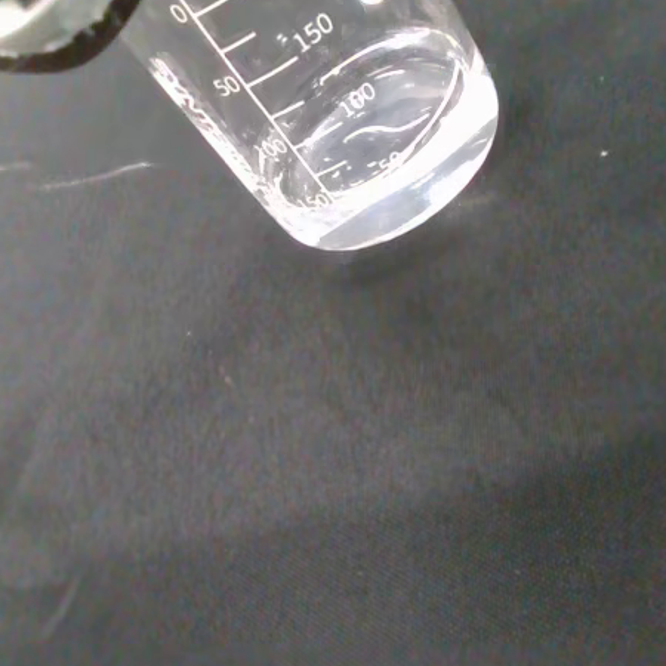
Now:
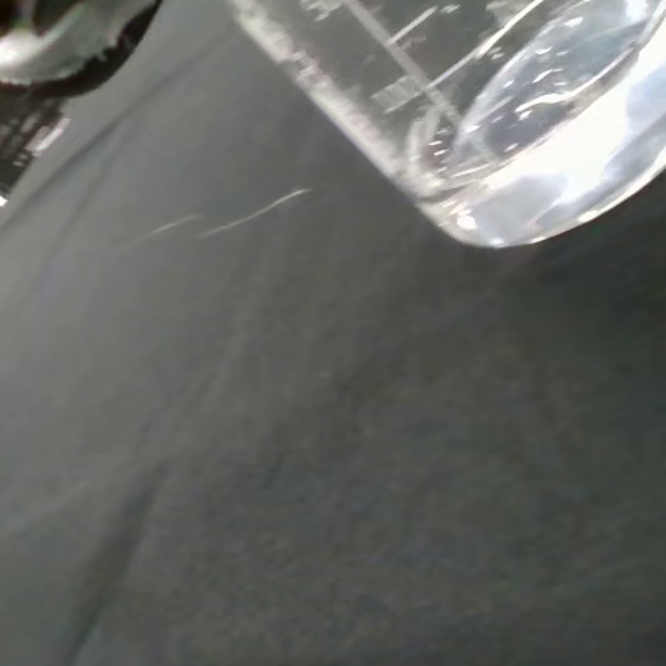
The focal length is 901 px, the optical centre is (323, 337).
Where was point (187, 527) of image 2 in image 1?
[74, 448]
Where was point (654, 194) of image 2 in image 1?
[430, 229]
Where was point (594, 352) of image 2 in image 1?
[389, 337]
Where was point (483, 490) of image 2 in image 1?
[316, 425]
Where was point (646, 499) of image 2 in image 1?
[418, 433]
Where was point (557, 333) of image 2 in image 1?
[365, 321]
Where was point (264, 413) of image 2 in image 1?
[134, 360]
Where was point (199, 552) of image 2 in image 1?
[88, 467]
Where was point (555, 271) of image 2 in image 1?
[364, 275]
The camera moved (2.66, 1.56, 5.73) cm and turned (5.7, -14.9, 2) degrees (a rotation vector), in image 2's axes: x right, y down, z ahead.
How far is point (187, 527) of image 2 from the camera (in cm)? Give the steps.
Same point in image 1: (74, 448)
Lens distortion: small
Without the rotation = (74, 448) rotated by (-5.7, 14.9, -2) degrees = (318, 540)
Disparity in x = 318 - 187 = 131 px
Pixels from centre = 318 - 323 = -5 px
Depth = (focal length * move right - pixels from centre * move ahead) / disparity = (901 * 2.66 - (-5) * 5.73) / 131 = (2396.66 - (-28.65)) / 131 = 2425.31 / 131 = 18.5 cm
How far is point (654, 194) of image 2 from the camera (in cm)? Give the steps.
Same point in image 1: (430, 229)
Lens distortion: small
Without the rotation = (430, 229) rotated by (-5.7, 14.9, -2) degrees = (677, 307)
Disparity in y = 307 - 194 = 113 px
Pixels from centre = 307 - 337 = -30 px
Depth = (focal length * move down - pixels from centre * move ahead) / disparity = (901 * 1.56 - (-30) * 5.73) / 113 = (1405.56 - (-171.9)) / 113 = 1577.46 / 113 = 14.0 cm
